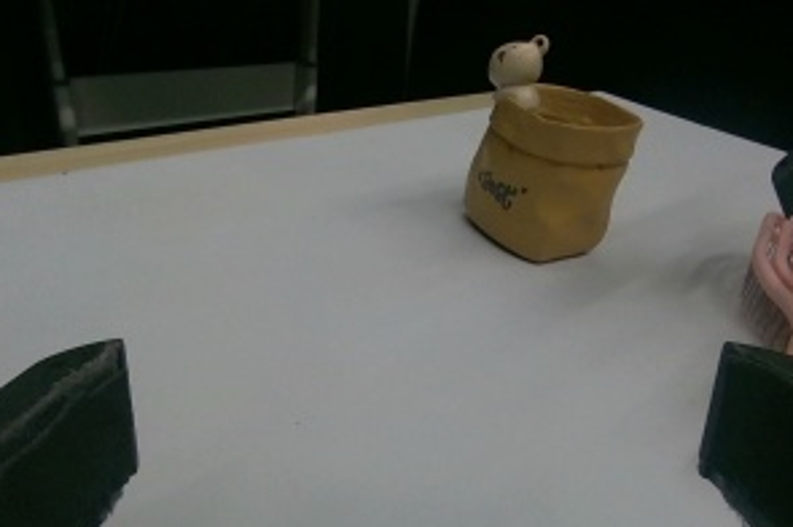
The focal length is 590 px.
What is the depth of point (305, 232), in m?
0.33
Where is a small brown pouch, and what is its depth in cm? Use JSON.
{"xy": [557, 149], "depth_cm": 28.8}
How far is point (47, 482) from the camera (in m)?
0.06
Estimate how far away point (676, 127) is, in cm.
58.1
